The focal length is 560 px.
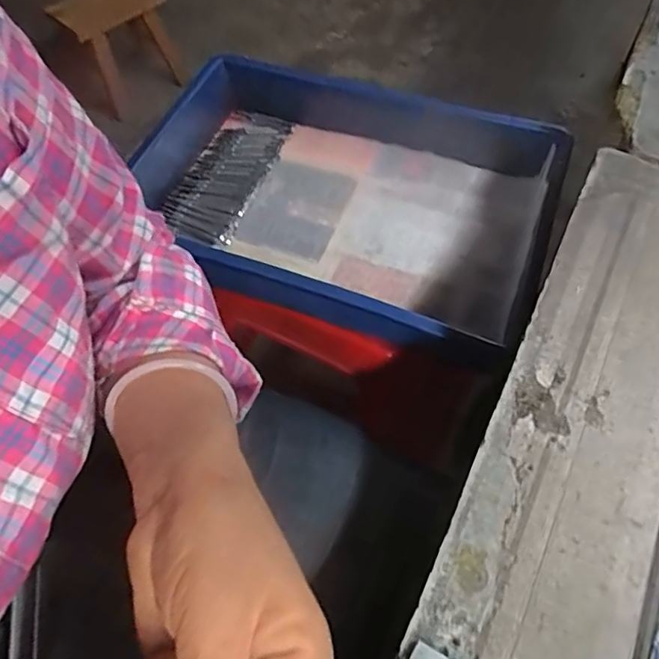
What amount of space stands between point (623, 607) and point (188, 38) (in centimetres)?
193.1

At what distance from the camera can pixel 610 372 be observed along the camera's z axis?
0.345 m

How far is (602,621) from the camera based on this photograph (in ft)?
0.918

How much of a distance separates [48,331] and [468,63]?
1.467m

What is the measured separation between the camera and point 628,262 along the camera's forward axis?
389mm

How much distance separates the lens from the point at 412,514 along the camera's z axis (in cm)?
55.6

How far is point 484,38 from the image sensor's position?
141.6 centimetres

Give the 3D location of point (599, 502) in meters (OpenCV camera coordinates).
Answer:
(0.151, 0.096, 0.308)

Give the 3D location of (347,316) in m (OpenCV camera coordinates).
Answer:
(0.017, -0.013, 0.522)

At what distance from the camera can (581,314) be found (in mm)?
369

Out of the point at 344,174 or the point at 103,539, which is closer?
the point at 103,539

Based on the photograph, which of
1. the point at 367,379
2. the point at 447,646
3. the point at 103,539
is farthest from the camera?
the point at 367,379

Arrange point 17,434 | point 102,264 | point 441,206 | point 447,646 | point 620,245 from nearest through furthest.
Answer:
point 17,434 < point 447,646 < point 102,264 < point 620,245 < point 441,206

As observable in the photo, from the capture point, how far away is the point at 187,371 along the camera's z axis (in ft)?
0.939

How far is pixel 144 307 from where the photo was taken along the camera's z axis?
318 mm

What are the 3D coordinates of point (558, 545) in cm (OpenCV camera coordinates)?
(12.3, 11.6, 29.8)

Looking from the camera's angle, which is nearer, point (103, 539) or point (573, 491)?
point (573, 491)

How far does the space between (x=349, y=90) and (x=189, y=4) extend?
144.6 cm

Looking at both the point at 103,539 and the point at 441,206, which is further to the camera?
the point at 441,206

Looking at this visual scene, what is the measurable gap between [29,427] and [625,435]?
0.313 meters

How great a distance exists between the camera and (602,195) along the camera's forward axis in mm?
417

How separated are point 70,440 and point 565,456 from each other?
0.860 feet

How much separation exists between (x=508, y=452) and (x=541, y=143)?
393mm
